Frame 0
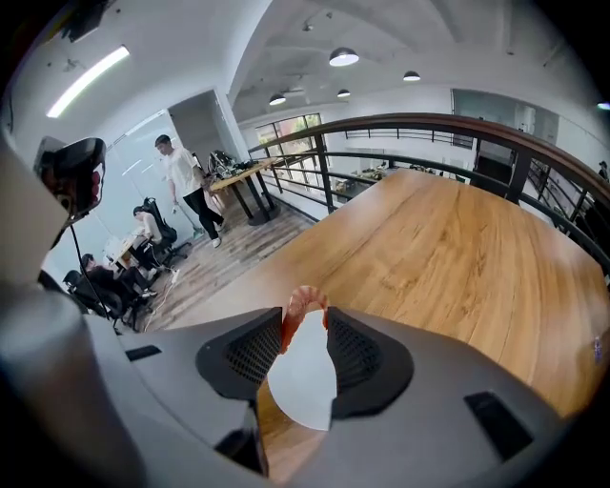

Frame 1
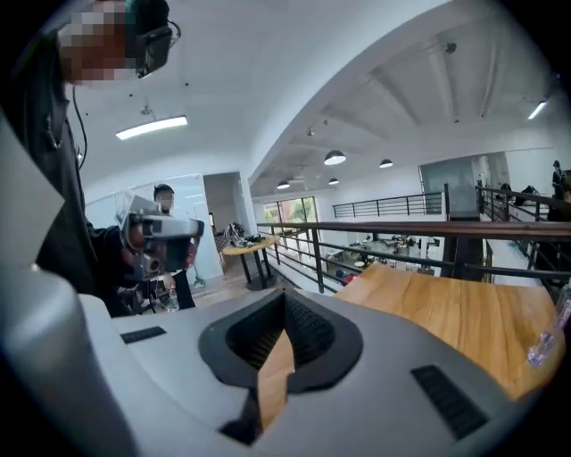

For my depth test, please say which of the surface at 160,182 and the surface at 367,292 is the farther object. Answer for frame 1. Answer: the surface at 160,182
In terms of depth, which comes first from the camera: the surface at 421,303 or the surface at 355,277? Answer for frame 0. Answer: the surface at 421,303
